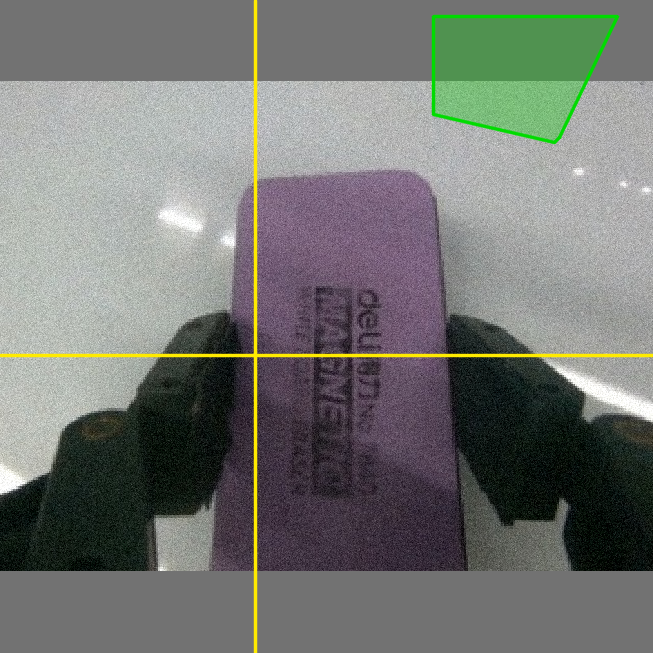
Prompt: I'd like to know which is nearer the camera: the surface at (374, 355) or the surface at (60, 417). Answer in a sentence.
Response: That's the surface at (374, 355).

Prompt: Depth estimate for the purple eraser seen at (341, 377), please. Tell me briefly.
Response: Somewhere near 9 centimeters.

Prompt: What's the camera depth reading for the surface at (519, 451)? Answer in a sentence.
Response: The depth is 7 centimeters.

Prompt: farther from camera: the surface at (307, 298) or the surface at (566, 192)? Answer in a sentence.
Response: It's the surface at (566, 192).

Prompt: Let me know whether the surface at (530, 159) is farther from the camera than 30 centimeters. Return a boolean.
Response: false

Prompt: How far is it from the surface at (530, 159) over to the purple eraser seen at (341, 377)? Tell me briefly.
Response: Somewhere around 11 centimeters.

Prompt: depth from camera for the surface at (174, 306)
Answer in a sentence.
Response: The camera is 14 centimeters from the surface at (174, 306).

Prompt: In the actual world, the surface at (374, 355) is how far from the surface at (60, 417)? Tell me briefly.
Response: About 10 centimeters, straight-line.

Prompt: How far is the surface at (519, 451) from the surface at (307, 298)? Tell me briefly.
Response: Straight line: 5 centimeters.

